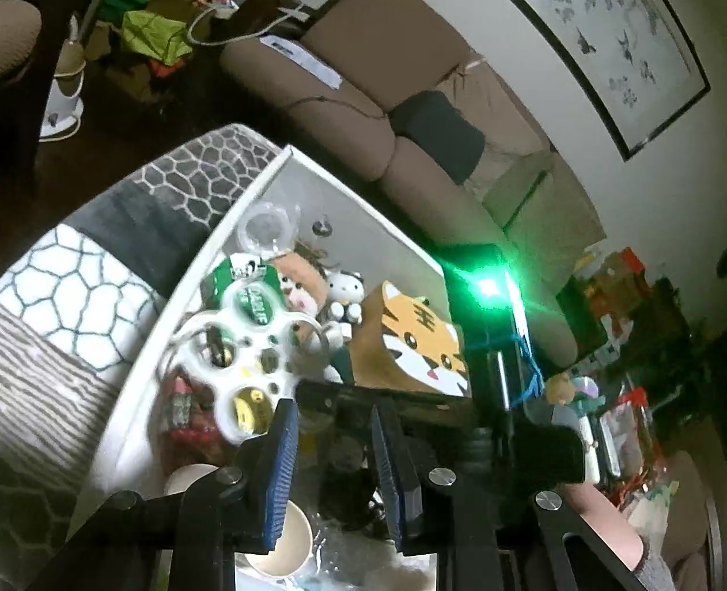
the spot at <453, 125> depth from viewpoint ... 1264 millimetres
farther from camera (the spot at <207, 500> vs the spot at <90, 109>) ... the spot at <90, 109>
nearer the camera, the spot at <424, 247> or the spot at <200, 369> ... the spot at <200, 369>
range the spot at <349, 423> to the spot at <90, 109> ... 1253 millimetres
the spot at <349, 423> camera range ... 151 millimetres
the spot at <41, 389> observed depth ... 144 millimetres
